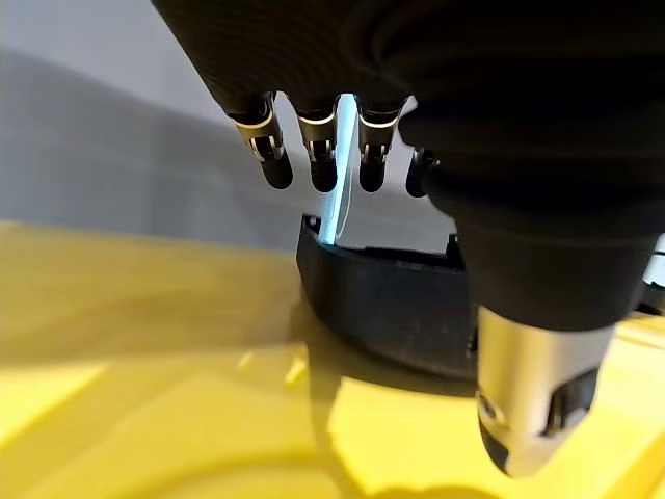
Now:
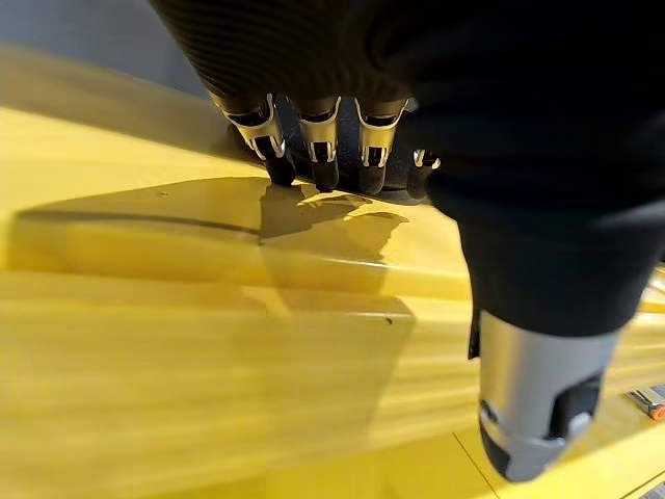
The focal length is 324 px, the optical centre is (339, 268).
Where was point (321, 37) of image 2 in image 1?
on the gripper
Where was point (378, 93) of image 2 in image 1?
on the gripper
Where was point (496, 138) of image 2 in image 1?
on the gripper
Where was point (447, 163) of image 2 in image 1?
on the gripper
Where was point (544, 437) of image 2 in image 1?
on the gripper
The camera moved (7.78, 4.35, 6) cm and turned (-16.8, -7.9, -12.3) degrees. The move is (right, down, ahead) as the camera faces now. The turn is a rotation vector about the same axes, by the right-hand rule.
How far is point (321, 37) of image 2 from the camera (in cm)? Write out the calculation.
Match in image 1: it moves with the camera, so can't triangulate
Estimated depth ≈ 6.6 cm
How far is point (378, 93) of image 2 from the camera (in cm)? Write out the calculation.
Match in image 1: it moves with the camera, so can't triangulate
Estimated depth ≈ 8.2 cm
